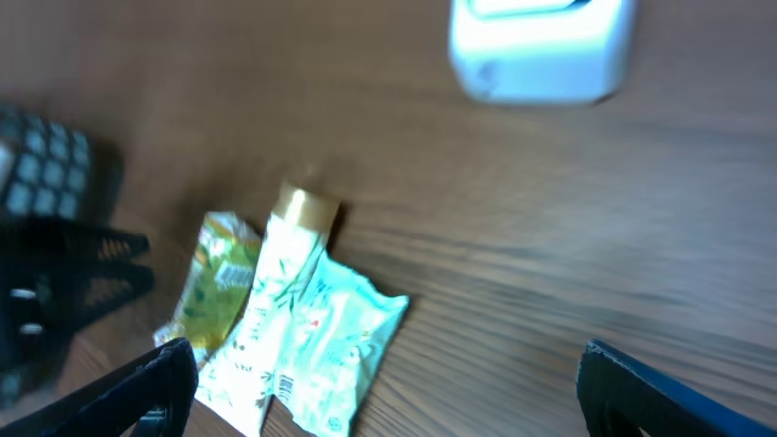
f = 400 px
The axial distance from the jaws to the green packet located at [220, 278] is 0.204 metres.
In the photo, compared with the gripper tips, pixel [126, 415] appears lower.
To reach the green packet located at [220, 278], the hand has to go left.
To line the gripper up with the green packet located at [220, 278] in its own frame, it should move 0.139 metres to the left and 0.112 metres down.
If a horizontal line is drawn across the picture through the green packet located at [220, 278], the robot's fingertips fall below it.
